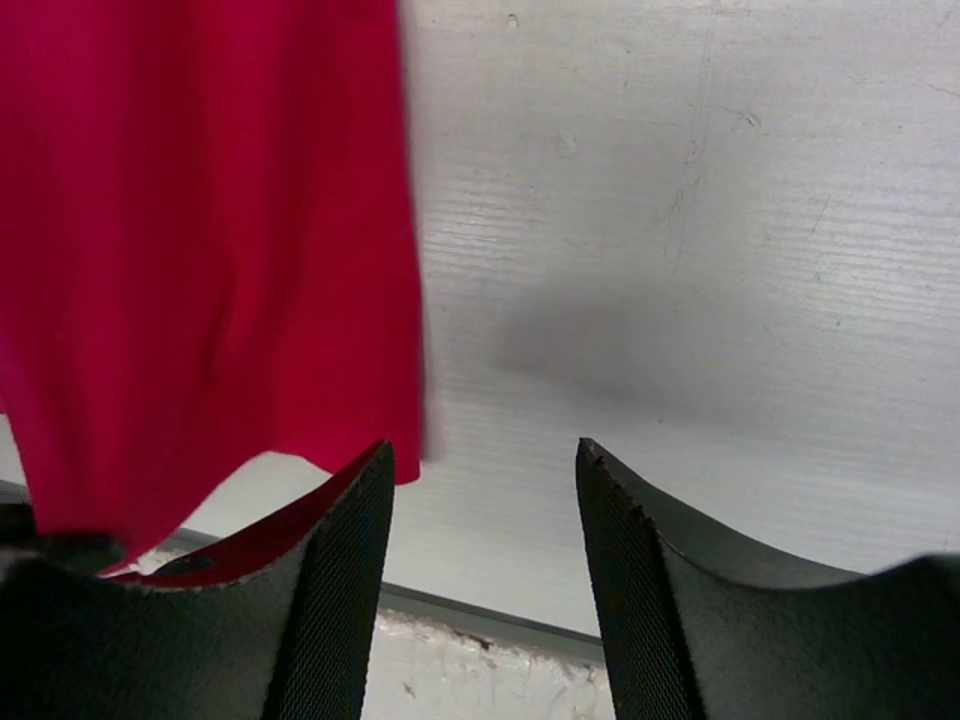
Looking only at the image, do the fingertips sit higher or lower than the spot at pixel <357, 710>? Higher
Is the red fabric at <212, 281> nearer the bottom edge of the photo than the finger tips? No
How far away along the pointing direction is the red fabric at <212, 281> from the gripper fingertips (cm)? Around 5.2 centimeters
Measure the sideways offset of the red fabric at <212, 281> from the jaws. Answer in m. 0.083 meters to the left
